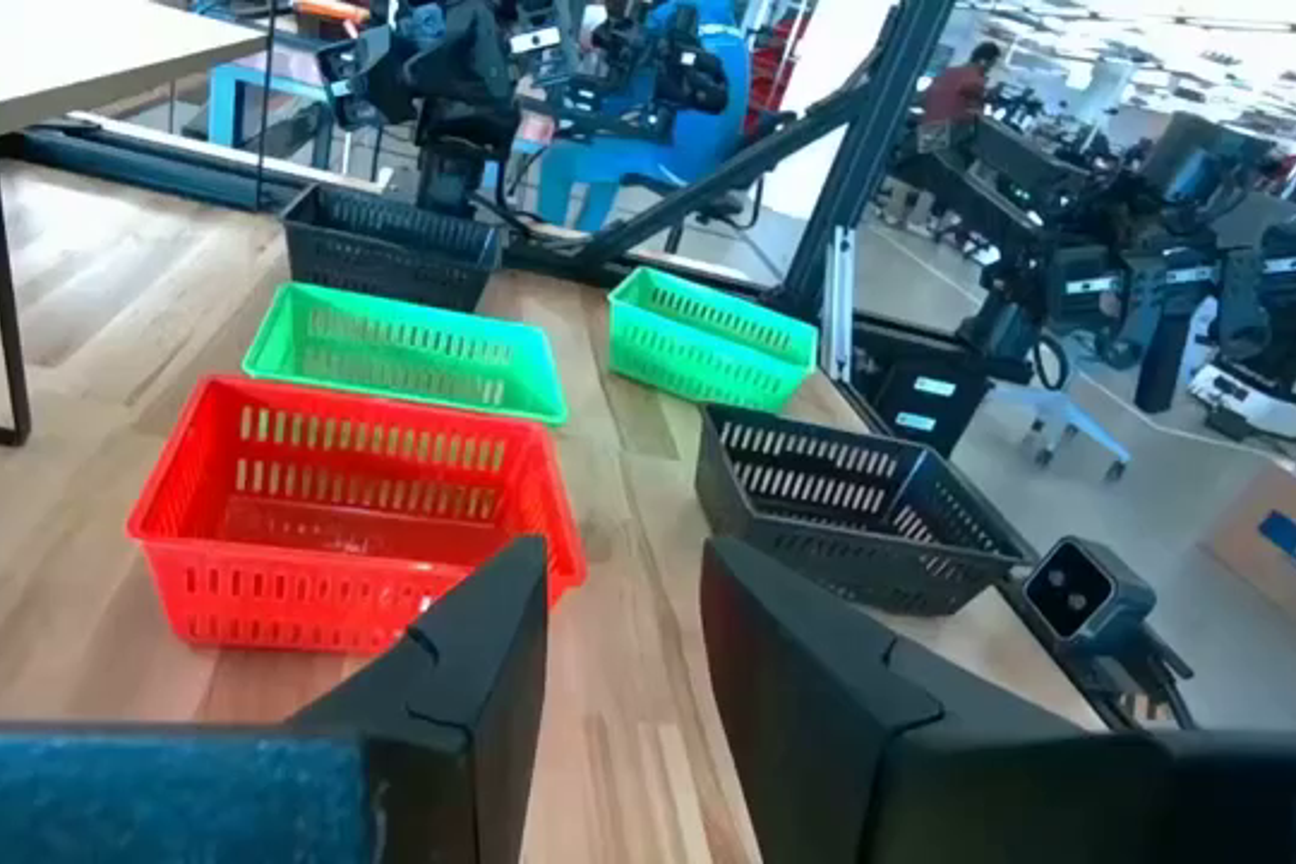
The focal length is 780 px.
With the black basket at pixel (x=853, y=502) as the goal, is the required motion of the green basket at pixel (x=346, y=339) to the left or to the right in the image? -> right
where is the red basket at pixel (x=330, y=500) relative to the black basket at pixel (x=853, y=502) in camera left/right, up/down, forward/back terms? -> left by 29.3 centimeters; up by 1.1 centimeters; back by 11.9 centimeters
Which direction in the image, down or up, should the red basket at pixel (x=330, y=500) be moved toward the green basket at pixel (x=346, y=339)? -> up
With fingers that open to 24 centimeters, is the red basket at pixel (x=330, y=500) too wide for the gripper to close around it? -> nope
